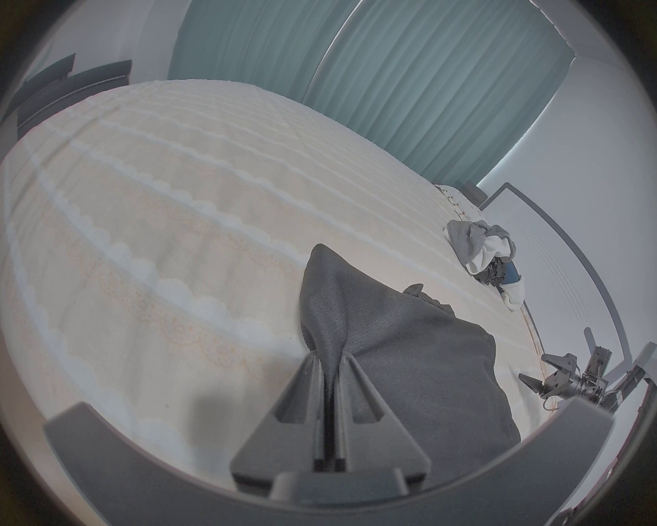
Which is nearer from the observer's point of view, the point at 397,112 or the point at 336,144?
the point at 336,144

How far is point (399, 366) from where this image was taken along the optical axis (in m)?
0.121

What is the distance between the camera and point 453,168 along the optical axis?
130.6 centimetres

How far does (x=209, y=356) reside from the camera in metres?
0.081

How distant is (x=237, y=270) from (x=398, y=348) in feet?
0.452

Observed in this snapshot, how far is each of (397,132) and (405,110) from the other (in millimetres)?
190

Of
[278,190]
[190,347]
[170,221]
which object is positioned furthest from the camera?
[278,190]

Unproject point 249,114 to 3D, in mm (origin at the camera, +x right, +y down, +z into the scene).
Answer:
(-194, -365, 335)

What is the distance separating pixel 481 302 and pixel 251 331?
45.2cm

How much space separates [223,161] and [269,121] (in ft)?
0.916

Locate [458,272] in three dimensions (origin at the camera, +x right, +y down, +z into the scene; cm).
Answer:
(28.7, 2.0, 33.6)

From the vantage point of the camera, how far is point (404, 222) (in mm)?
334

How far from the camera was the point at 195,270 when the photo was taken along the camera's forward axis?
4.13 inches

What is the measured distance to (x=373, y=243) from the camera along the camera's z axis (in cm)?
22.7

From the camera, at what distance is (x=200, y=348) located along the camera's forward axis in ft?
0.266

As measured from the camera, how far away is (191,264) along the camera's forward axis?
10.5cm

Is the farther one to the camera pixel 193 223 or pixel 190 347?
pixel 193 223

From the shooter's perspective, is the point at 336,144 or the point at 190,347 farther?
the point at 336,144

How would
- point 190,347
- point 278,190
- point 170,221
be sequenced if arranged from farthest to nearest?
1. point 278,190
2. point 170,221
3. point 190,347

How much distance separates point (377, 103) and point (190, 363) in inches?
66.82

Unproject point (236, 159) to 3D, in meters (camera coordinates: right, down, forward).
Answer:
(-0.121, -0.137, 0.199)

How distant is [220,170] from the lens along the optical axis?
17.4cm

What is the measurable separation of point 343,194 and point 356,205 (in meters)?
0.028
